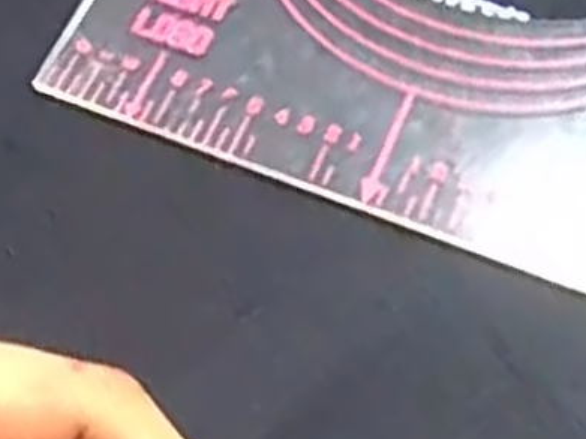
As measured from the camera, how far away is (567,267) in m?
0.382

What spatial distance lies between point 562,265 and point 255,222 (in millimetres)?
103

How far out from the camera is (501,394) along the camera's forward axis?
14.37 inches

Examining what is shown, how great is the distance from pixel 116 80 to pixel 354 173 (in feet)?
0.307

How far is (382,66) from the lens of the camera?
414mm

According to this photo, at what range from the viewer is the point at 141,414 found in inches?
7.89

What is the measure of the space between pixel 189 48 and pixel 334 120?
0.061 meters

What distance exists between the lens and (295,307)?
375mm

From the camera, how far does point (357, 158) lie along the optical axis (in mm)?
397

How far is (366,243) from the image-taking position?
38.7cm

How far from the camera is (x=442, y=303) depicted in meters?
0.378

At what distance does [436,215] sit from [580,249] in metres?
0.048

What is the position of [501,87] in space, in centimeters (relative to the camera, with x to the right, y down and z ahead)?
(7.5, -4.7, 41.0)

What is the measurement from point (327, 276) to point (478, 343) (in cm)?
5.3

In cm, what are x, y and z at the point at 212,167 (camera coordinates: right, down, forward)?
(-2.8, -1.8, 39.4)

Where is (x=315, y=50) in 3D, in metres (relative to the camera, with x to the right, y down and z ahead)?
(0.008, -0.062, 0.418)

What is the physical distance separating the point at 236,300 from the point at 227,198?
3.7 centimetres

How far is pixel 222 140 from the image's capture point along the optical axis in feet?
1.306
